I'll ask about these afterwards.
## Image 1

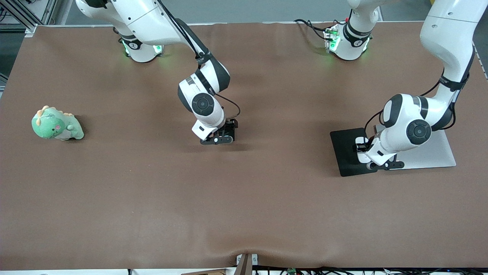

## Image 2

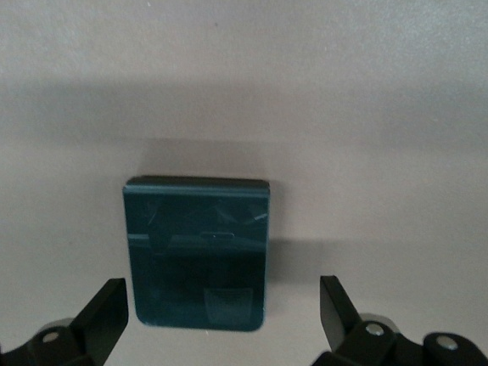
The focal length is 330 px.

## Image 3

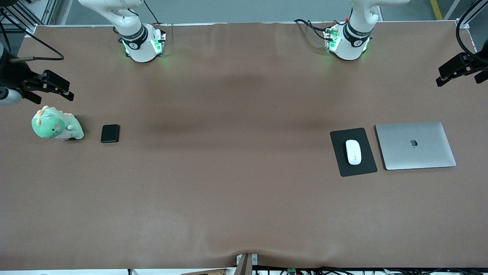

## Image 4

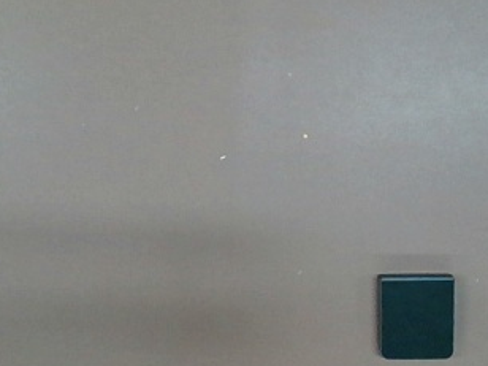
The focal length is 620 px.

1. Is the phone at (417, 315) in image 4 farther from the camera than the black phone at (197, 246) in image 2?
Yes
